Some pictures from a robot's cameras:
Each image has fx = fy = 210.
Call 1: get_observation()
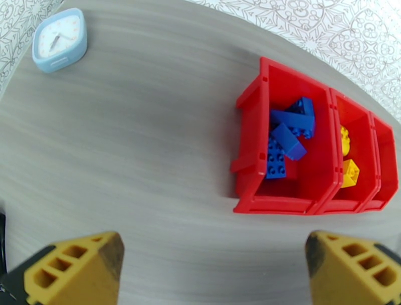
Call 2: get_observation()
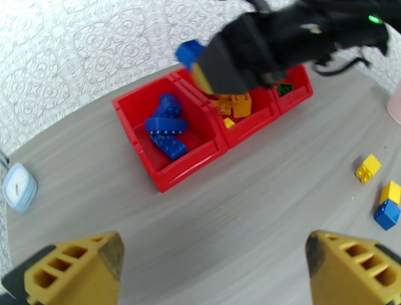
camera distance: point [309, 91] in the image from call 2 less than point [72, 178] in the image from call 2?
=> no
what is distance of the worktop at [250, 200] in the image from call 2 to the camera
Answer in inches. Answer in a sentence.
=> It's about 11.7 in away.
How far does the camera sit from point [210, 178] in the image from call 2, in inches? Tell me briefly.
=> Close to 12.8 in.
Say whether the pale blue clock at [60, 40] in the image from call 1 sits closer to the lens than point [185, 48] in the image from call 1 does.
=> yes
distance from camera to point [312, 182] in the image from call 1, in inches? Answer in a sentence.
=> The camera is 10.3 in from point [312, 182] in the image from call 1.
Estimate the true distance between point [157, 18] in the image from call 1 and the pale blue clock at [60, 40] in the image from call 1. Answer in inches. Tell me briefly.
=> About 6.7 in, straight-line.
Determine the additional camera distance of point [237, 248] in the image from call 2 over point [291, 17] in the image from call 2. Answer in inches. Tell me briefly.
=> Something like 4.6 in.
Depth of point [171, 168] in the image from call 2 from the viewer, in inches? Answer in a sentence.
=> I'd say 11.3 in.
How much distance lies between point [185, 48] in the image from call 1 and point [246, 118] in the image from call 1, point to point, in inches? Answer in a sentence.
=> They're about 5.7 in apart.
